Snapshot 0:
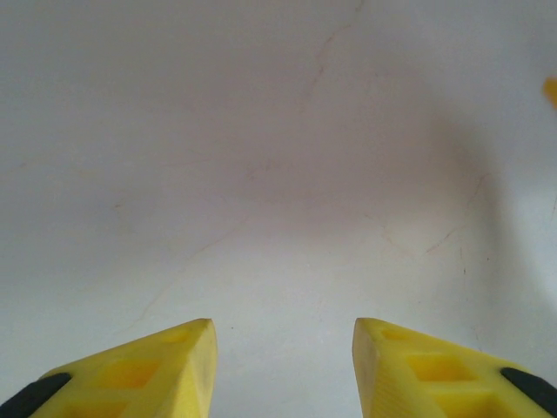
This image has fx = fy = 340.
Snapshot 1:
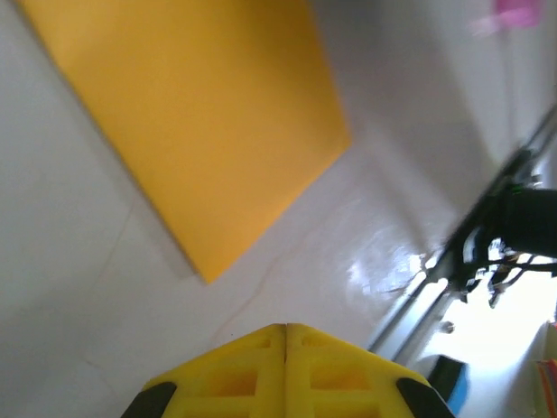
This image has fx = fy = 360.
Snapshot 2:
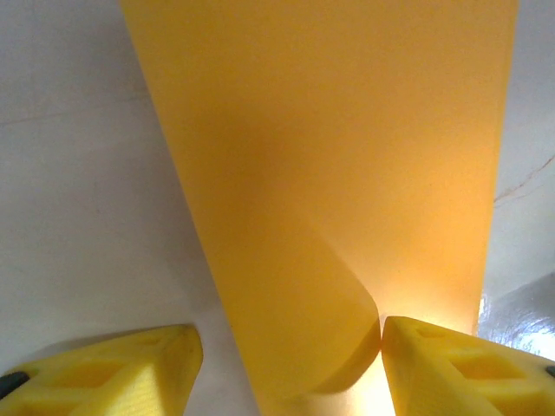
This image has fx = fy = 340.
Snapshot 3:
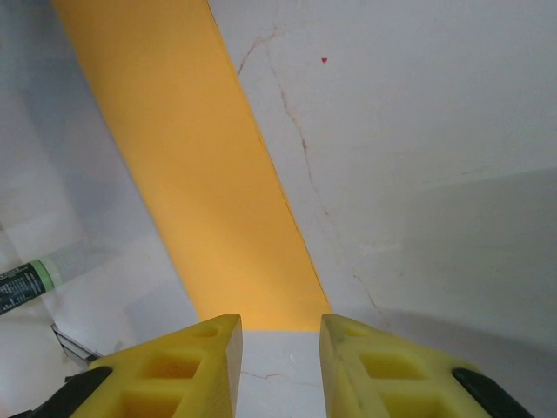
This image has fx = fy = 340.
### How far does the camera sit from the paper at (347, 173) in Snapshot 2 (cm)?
Approx. 8.7 cm

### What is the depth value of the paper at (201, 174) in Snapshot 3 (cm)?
Approx. 15.1 cm

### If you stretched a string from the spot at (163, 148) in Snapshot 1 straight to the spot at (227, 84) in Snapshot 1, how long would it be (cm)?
Approx. 3.3 cm

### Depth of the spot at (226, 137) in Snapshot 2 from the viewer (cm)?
Approx. 7.4 cm

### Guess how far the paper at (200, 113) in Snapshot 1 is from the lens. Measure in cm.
Approx. 11.9 cm

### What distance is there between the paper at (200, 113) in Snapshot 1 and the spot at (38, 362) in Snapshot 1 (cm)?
Approx. 8.7 cm

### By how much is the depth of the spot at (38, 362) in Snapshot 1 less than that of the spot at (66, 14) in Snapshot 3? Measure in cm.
7.8 cm

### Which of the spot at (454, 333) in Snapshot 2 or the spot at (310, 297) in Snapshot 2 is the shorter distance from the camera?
The spot at (454, 333) in Snapshot 2

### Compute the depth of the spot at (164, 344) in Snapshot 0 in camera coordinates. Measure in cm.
Approx. 7.6 cm

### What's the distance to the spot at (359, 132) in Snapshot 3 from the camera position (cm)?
Approx. 9.5 cm

